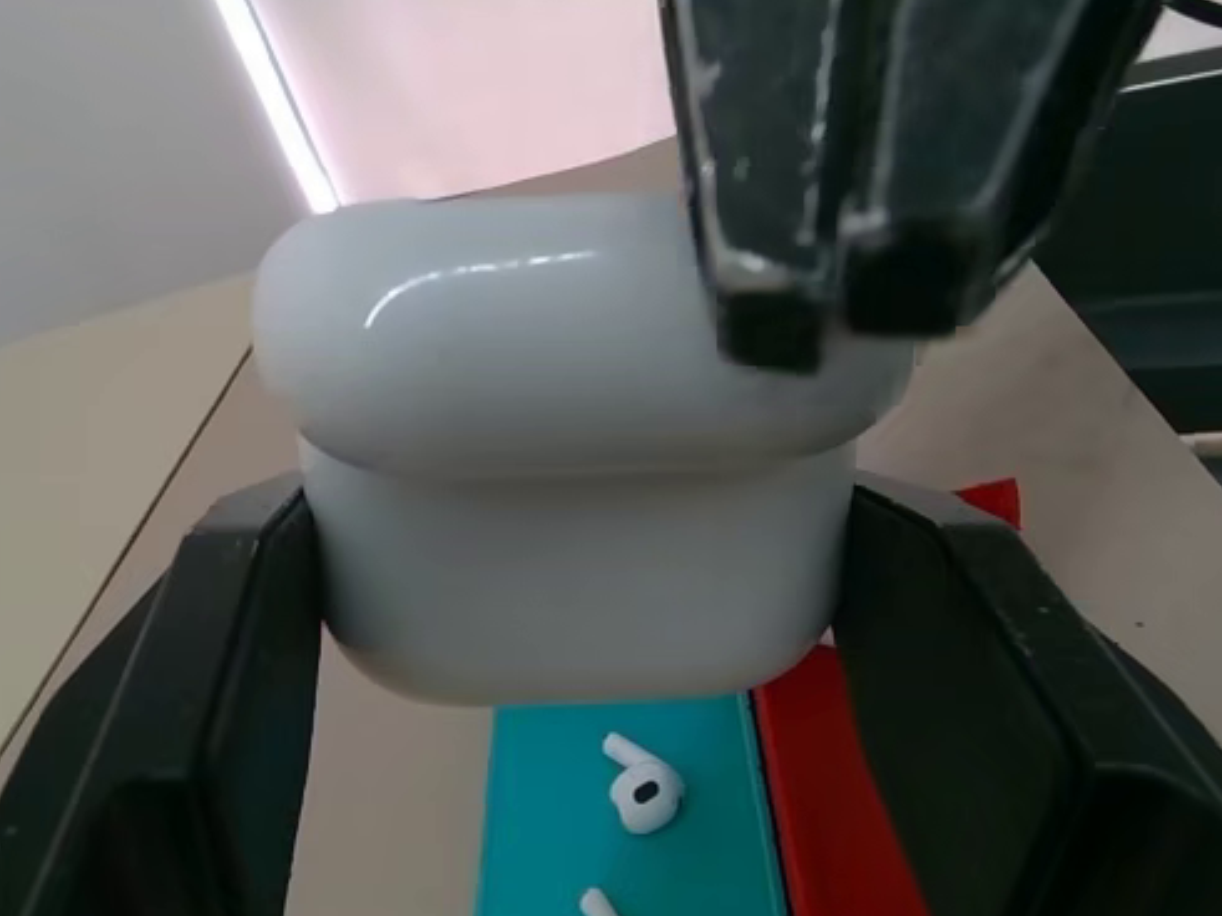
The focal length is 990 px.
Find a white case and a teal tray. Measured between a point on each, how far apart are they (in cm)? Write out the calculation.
White case: at (566, 474), depth ≈ 7.6 cm
Teal tray: at (703, 907), depth ≈ 20.2 cm
Offset across the image ≈ 10.0 cm
Depth offset = 20.2 − 7.6 = 12.6 cm
Distance = √(offset across the image² + depth offset²) = √(10.0² + 12.6²) = 16.1 cm
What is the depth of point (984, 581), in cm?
7.1
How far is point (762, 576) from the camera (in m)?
0.085
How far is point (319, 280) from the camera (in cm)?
7.1
